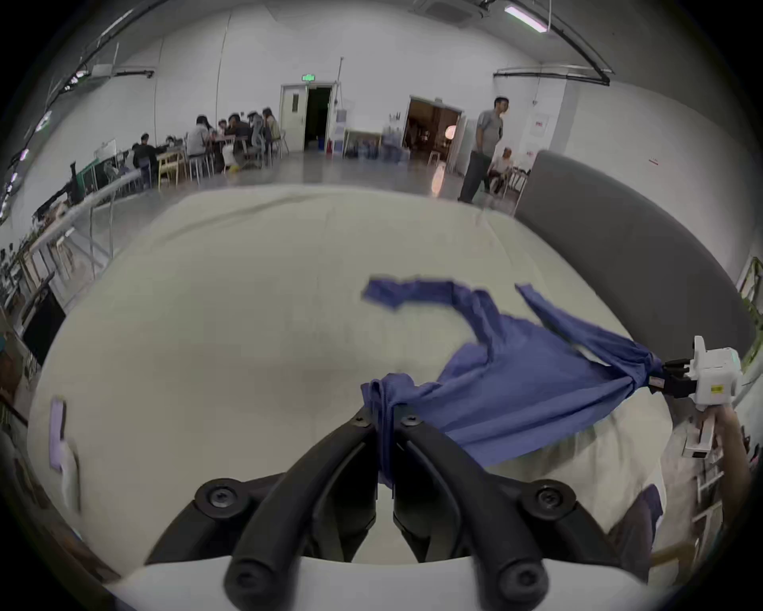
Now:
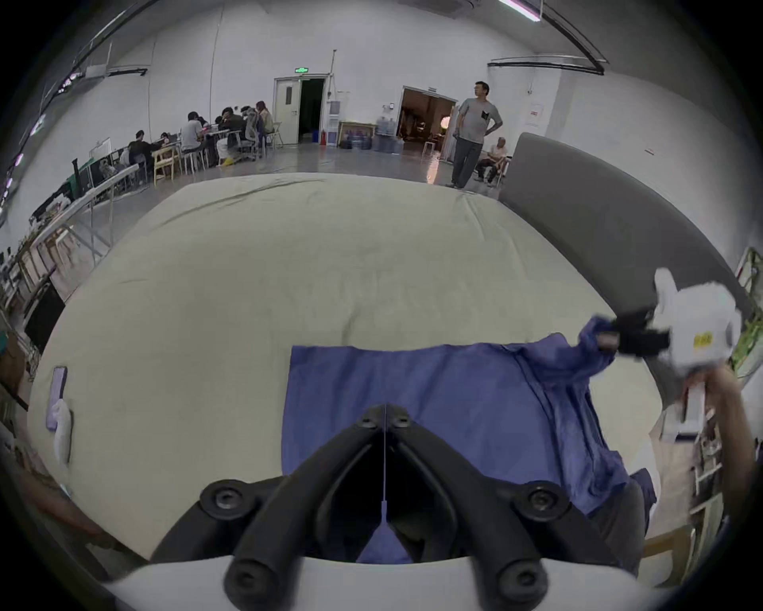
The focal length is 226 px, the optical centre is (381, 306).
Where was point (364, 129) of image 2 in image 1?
[370, 139]
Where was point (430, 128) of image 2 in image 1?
[435, 137]
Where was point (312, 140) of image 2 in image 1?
[318, 148]
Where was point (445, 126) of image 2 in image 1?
[450, 136]
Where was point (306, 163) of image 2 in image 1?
[311, 172]
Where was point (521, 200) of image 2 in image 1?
[537, 219]
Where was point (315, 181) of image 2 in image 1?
[329, 196]
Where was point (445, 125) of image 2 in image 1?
[450, 135]
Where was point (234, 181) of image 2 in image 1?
[238, 193]
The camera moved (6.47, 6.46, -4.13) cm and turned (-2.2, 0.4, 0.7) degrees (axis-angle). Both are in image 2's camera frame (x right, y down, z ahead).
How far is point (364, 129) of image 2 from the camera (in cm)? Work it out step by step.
Match in image 1: (370, 139)
Lens distortion: too large to triangulate
Depth by eye ≈ 473.9 cm
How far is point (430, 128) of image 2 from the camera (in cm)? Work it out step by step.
Match in image 1: (435, 137)
Lens distortion: too large to triangulate
Depth by eye ≈ 576.3 cm
